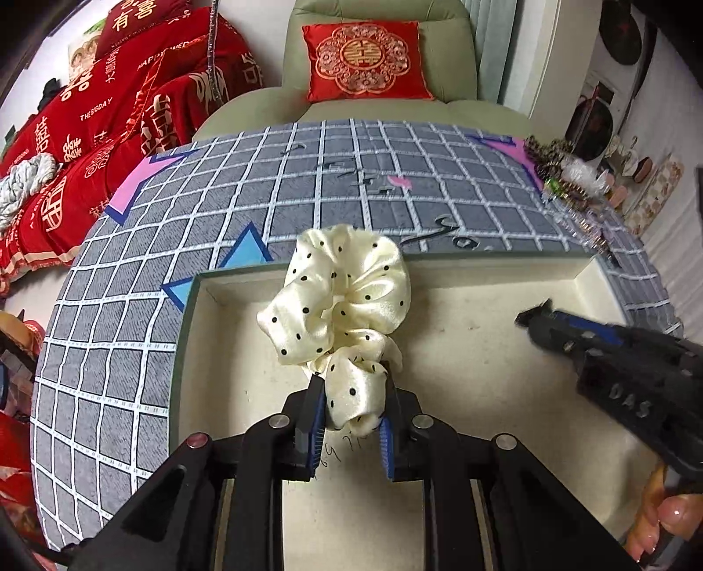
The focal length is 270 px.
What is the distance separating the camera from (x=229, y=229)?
0.199m

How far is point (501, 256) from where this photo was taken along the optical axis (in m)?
0.148

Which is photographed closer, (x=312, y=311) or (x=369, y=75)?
(x=312, y=311)

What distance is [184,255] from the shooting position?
184mm

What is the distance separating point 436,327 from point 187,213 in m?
0.235

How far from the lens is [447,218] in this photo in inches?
8.22

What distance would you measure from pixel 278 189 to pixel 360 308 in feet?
0.544

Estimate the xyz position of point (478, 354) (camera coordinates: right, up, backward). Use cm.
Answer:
(7.2, -3.1, -14.4)

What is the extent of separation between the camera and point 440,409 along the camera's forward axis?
0.418 ft

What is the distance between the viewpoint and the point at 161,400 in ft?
0.412

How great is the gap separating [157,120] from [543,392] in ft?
3.086

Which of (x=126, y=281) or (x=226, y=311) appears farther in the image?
(x=126, y=281)

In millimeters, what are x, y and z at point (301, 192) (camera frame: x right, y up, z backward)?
(-47, 95, -222)

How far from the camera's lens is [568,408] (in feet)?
0.402

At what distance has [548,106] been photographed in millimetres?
673

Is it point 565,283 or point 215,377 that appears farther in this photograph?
point 565,283

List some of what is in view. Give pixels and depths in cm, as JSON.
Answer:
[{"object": "shallow cream tray", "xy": [505, 395], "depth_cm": 13.0}]

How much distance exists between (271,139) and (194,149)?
0.122 metres
